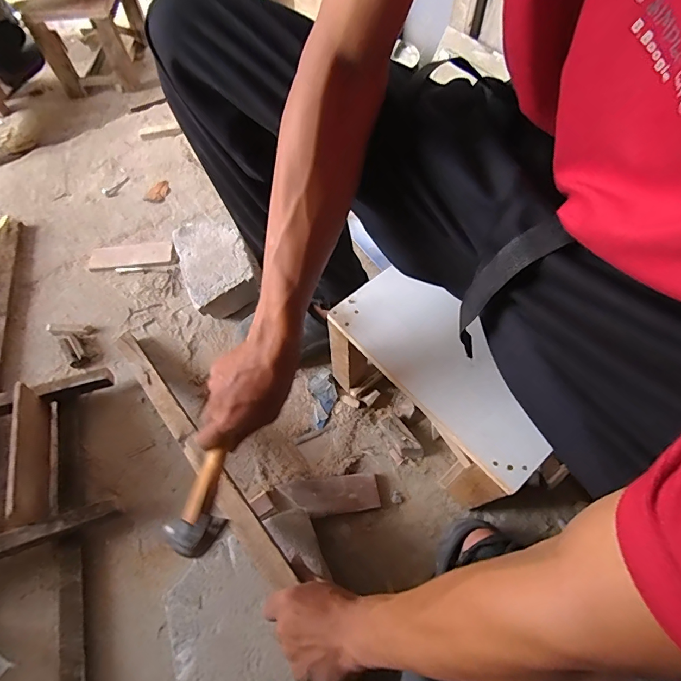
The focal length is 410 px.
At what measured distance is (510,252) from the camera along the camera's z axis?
301 mm

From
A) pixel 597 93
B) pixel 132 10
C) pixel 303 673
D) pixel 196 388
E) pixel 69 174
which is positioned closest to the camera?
pixel 597 93

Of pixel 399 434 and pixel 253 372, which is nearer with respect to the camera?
pixel 253 372

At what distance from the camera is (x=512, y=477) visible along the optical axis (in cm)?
41.3

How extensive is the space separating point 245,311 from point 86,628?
0.53 meters

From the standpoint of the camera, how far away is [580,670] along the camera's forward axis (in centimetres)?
19.0

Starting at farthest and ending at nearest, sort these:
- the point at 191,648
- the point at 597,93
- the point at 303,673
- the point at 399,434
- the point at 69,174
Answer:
the point at 69,174 → the point at 399,434 → the point at 191,648 → the point at 303,673 → the point at 597,93

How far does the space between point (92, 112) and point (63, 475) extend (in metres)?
1.13

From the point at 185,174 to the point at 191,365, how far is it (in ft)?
1.77

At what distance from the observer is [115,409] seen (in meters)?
0.70

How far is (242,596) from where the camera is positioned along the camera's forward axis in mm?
498

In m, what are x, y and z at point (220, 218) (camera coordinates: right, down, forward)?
(-0.270, -0.275, 0.912)

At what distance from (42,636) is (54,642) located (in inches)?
0.71

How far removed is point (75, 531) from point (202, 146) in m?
0.56

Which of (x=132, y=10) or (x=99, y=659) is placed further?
(x=132, y=10)

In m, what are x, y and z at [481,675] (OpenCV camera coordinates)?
(0.081, 0.192, 0.233)

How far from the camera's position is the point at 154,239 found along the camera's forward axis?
2.907 ft

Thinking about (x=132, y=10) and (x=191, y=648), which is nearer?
(x=191, y=648)

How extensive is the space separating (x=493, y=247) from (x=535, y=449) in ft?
0.75

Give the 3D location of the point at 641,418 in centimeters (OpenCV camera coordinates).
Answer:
(17.9, 4.6, 24.1)

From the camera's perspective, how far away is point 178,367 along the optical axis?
73.5 cm

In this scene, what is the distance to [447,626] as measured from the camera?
0.25 metres

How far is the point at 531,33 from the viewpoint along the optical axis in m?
0.25
